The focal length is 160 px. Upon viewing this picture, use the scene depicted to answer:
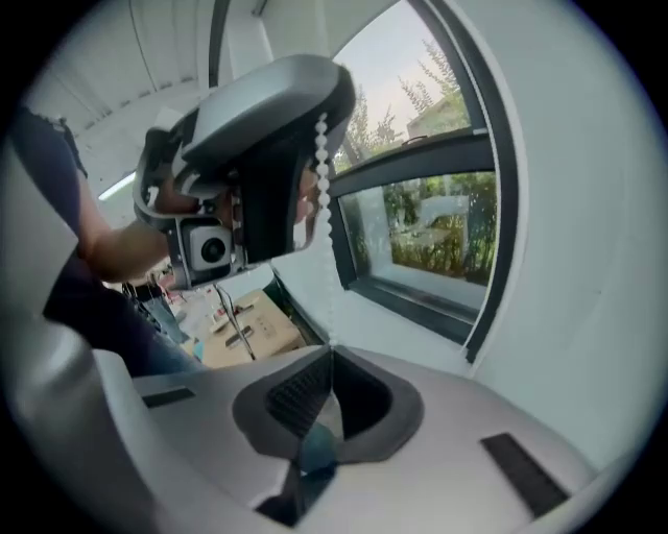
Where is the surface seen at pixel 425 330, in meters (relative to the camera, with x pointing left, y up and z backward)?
(-0.379, -0.262, -0.591)

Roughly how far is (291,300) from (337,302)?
566 millimetres

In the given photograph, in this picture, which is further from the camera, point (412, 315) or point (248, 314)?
point (248, 314)

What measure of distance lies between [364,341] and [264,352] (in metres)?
0.432

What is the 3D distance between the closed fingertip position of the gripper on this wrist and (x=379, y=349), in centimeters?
59.6

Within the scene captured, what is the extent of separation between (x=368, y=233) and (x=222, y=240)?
975 mm

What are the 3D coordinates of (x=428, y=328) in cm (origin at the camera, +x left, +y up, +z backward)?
(-38.5, -24.8, -57.8)

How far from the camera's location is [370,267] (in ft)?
3.560

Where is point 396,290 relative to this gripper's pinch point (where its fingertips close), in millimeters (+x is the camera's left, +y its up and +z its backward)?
(-336, -67, -719)

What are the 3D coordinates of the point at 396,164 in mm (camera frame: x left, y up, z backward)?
(-182, 315, -408)

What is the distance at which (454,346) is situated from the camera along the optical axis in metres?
0.471

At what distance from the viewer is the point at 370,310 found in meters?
0.807

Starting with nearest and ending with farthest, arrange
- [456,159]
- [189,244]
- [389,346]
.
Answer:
[189,244], [456,159], [389,346]

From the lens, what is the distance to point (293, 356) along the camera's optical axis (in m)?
0.070

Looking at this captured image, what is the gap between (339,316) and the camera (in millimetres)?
839

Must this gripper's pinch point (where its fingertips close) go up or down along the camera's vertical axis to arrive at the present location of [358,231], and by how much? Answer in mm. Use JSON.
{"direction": "up", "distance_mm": 287}

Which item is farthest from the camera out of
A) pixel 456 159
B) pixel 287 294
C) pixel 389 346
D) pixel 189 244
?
pixel 287 294

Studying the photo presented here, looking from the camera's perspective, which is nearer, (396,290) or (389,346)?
(389,346)

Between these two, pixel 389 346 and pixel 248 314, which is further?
pixel 248 314

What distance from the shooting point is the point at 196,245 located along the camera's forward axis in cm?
9.7

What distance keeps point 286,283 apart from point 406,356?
110.6 cm

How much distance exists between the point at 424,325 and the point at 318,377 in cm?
67.7

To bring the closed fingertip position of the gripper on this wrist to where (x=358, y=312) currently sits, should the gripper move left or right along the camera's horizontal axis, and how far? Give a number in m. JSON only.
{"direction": "right", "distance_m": 0.128}

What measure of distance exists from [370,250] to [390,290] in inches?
12.95

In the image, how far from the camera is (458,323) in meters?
0.511

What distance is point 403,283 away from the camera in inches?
33.89

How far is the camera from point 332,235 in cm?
86.0
